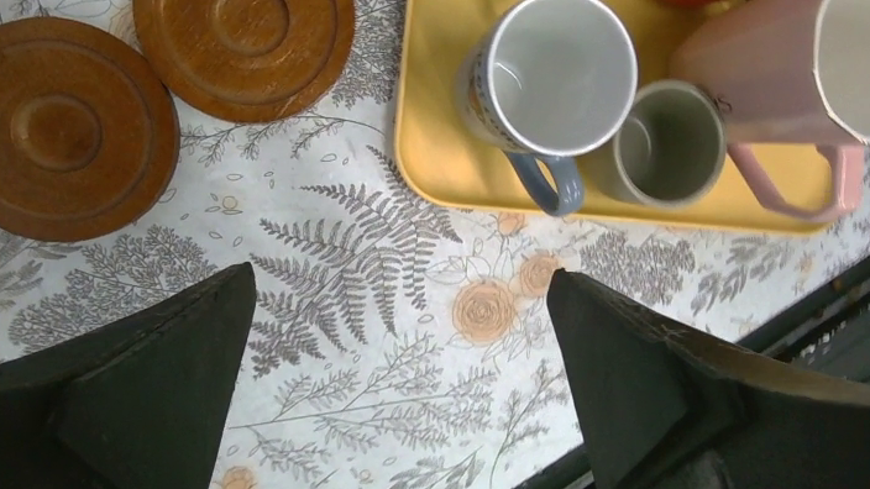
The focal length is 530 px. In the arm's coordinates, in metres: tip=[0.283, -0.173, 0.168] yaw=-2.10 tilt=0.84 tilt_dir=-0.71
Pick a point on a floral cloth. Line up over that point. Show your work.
Floral cloth: at (403, 406)
Spot straight below the gripper: (353, 236)
Error right in the image ≈ 0.030 m
Error up in the image ≈ -0.103 m
Image right, in the arm's axes = (cos(yaw), sin(yaw)) = (cos(-2.10), sin(-2.10)) = (-0.505, -0.863)
Image up, in the arm's axes = (-sin(yaw), cos(yaw)) = (0.863, -0.505)
Move = error right × image right + error up × image up = 0.030 × (-0.505, -0.863) + (-0.103) × (0.863, -0.505) = (-0.104, 0.026) m
New position = tip + move = (0.283, -0.173) + (-0.104, 0.026) = (0.179, -0.147) m
Distance to move = √((-0.104)² + 0.026²) = 0.107 m
Already lined up (within 0.02 m)? 0.107 ≥ 0.02, so no
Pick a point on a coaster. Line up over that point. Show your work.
Coaster: at (244, 3)
Spot straight below the gripper: (353, 236)
Error right in the image ≈ -0.057 m
Error up in the image ≈ 0.123 m
Image right, in the arm's axes = (cos(yaw), sin(yaw)) = (cos(-2.10), sin(-2.10)) = (-0.505, -0.863)
Image up, in the arm's axes = (-sin(yaw), cos(yaw)) = (0.863, -0.505)
Move = error right × image right + error up × image up = -0.057 × (-0.505, -0.863) + 0.123 × (0.863, -0.505) = (0.135, -0.013) m
New position = tip + move = (0.283, -0.173) + (0.135, -0.013) = (0.418, -0.186) m
Distance to move = √(0.135² + (-0.013)²) = 0.136 m
Already lined up (within 0.02 m)? 0.136 ≥ 0.02, so no
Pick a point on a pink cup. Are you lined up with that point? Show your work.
Pink cup: at (811, 63)
Spot straight below the gripper: (353, 236)
Error right in the image ≈ 0.179 m
Error up in the image ≈ 0.079 m
Image right, in the arm's axes = (cos(yaw), sin(yaw)) = (cos(-2.10), sin(-2.10)) = (-0.505, -0.863)
Image up, in the arm's axes = (-sin(yaw), cos(yaw)) = (0.863, -0.505)
Move = error right × image right + error up × image up = 0.179 × (-0.505, -0.863) + 0.079 × (0.863, -0.505) = (-0.022, -0.194) m
New position = tip + move = (0.283, -0.173) + (-0.022, -0.194) = (0.261, -0.367) m
Distance to move = √((-0.022)² + (-0.194)²) = 0.195 m
Lined up (within 0.02 m)? 0.195 ≥ 0.02, so no
